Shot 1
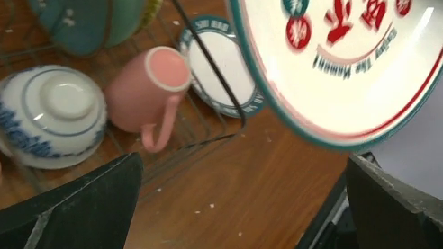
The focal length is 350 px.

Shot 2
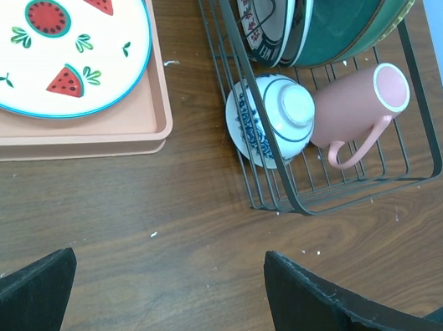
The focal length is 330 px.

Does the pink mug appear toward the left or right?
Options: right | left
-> right
